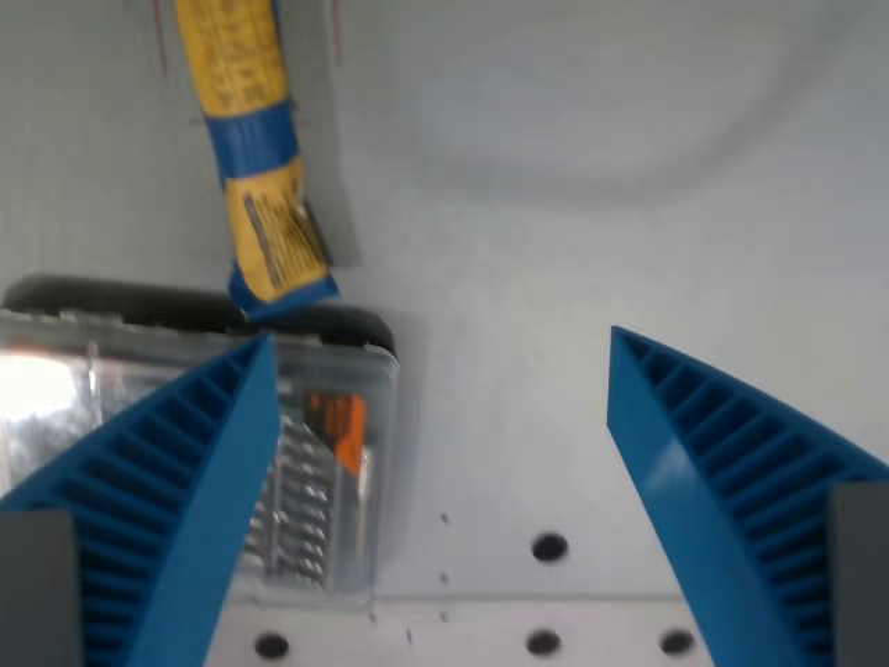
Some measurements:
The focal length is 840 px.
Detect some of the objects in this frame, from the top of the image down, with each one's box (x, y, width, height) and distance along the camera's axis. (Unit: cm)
- yellow and blue package: [176, 0, 162, 320], 28.2 cm
- clear plastic box: [0, 311, 397, 299], 38.0 cm

